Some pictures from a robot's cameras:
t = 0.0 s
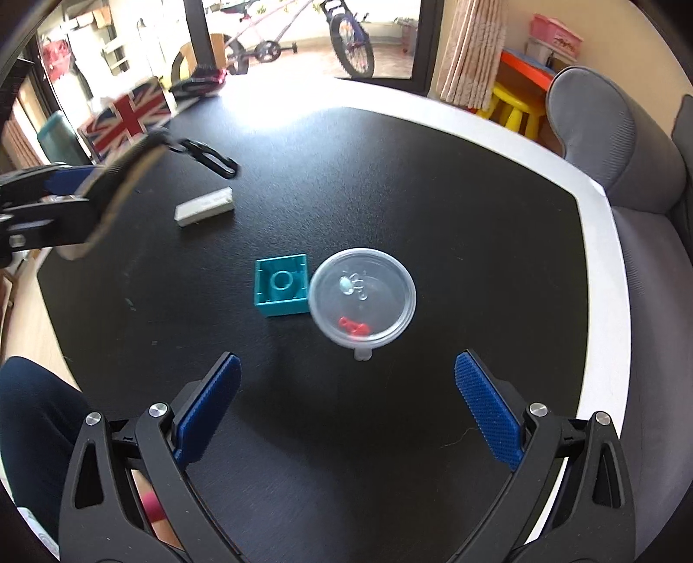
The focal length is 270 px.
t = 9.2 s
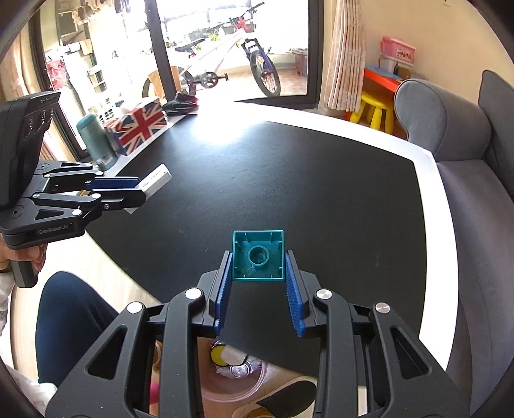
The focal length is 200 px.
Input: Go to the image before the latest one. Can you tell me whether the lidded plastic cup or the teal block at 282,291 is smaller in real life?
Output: the teal block
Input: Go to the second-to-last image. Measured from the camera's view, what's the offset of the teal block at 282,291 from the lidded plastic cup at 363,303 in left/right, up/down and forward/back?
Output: 0.047 meters to the left, then 0.006 meters up, then 0.005 meters forward
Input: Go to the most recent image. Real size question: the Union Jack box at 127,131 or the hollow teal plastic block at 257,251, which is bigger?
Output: the Union Jack box
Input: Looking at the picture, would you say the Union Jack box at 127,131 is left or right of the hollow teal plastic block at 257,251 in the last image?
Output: left
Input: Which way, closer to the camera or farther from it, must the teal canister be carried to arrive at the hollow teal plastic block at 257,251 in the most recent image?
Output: closer
